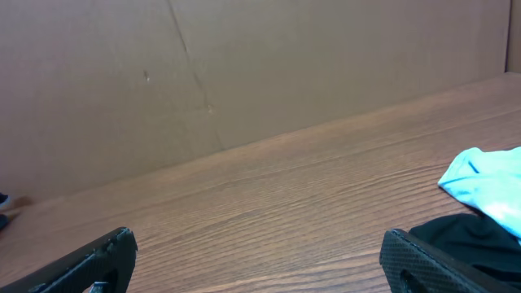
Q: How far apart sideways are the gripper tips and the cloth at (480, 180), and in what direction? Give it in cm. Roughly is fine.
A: 25 centimeters right
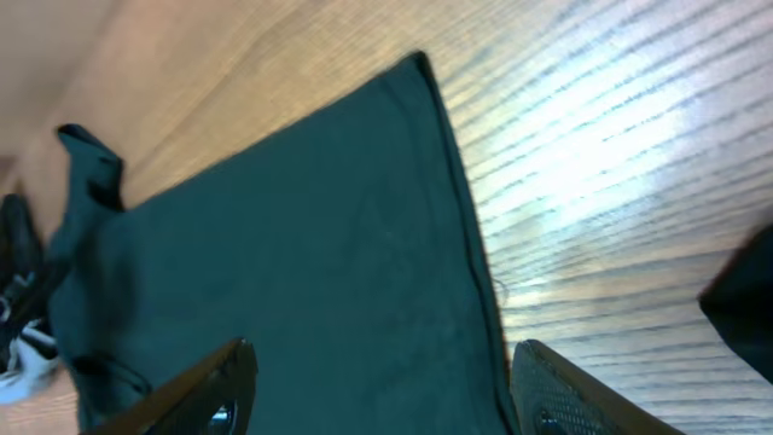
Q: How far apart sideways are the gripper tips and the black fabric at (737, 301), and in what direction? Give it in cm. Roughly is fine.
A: 14 centimeters right
